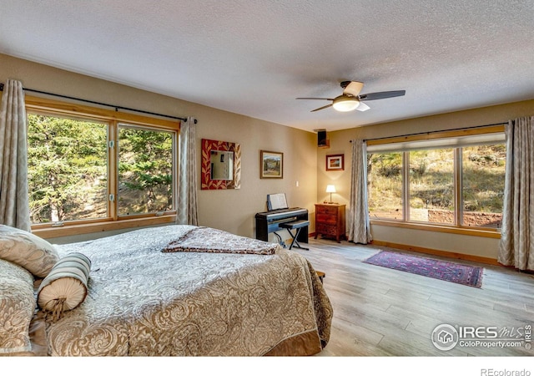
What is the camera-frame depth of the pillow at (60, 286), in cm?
107.7
